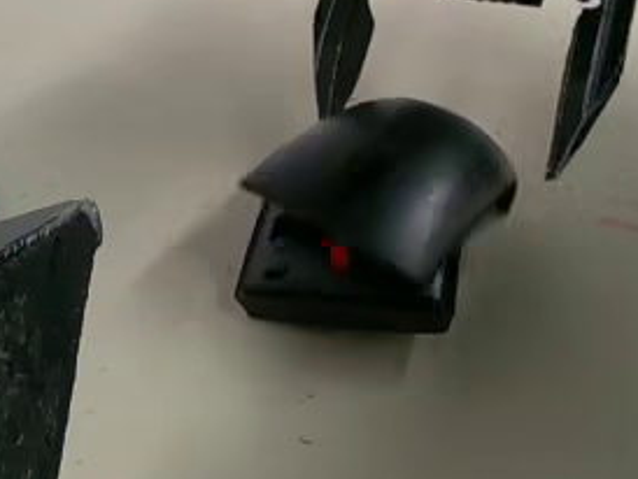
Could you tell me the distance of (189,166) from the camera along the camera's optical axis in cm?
31.5

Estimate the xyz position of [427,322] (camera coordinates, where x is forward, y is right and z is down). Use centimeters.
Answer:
(24.6, 2.9, 2.1)

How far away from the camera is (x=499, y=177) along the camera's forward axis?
11.22 inches

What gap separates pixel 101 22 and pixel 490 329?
9.84 inches

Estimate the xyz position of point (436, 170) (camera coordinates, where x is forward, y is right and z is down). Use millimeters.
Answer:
(264, 34, -20)

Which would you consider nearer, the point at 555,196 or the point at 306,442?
the point at 306,442

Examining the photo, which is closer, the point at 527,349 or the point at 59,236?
the point at 59,236

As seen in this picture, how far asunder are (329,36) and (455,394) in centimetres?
13.9

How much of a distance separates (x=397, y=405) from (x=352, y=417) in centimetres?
1.2

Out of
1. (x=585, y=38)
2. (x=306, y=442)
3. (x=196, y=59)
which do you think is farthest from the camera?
(x=196, y=59)

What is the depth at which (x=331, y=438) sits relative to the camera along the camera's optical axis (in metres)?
0.219

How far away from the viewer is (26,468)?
8.1 centimetres

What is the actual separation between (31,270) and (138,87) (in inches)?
11.45

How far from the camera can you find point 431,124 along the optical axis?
0.917 feet

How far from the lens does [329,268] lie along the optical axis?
25.1 centimetres

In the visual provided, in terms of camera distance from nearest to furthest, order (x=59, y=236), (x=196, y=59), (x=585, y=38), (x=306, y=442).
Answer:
(x=59, y=236), (x=306, y=442), (x=585, y=38), (x=196, y=59)

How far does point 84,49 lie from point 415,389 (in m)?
0.229

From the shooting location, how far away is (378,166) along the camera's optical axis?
25.9 centimetres

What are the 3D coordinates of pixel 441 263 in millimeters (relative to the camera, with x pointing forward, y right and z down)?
(254, 34, 6)

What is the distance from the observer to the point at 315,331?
0.824ft

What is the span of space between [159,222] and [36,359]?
20.1 centimetres

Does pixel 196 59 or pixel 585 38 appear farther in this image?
pixel 196 59

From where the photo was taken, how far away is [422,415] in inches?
9.03
